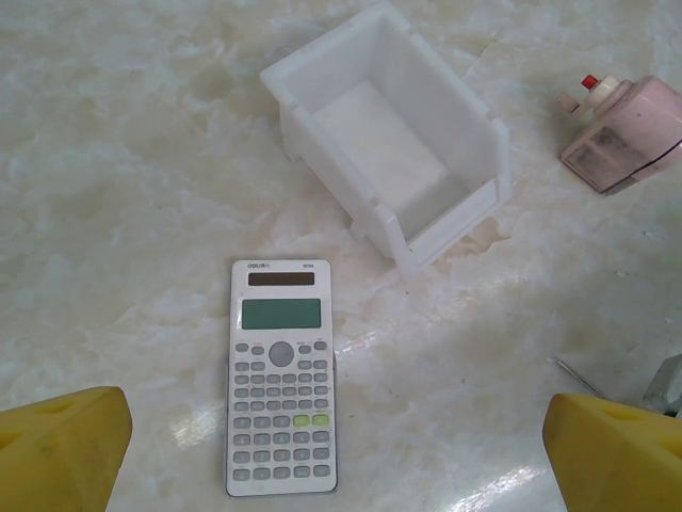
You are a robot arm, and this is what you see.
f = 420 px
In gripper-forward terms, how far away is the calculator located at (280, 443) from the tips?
141 mm

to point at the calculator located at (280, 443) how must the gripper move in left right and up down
Left: 40 mm and down: 177 mm

